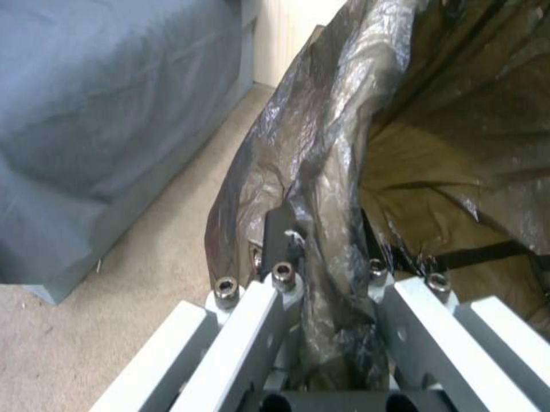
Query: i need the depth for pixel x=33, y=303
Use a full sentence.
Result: In camera coordinates, pixel x=33, y=303 has a depth of 49.0 cm.
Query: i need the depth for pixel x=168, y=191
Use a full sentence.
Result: In camera coordinates, pixel x=168, y=191 has a depth of 67.0 cm.
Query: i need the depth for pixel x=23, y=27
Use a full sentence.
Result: In camera coordinates, pixel x=23, y=27 has a depth of 43.9 cm.
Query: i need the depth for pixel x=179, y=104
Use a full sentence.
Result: In camera coordinates, pixel x=179, y=104 has a depth of 56.5 cm.
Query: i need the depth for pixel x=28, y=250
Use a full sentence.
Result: In camera coordinates, pixel x=28, y=250 has a depth of 36.4 cm.
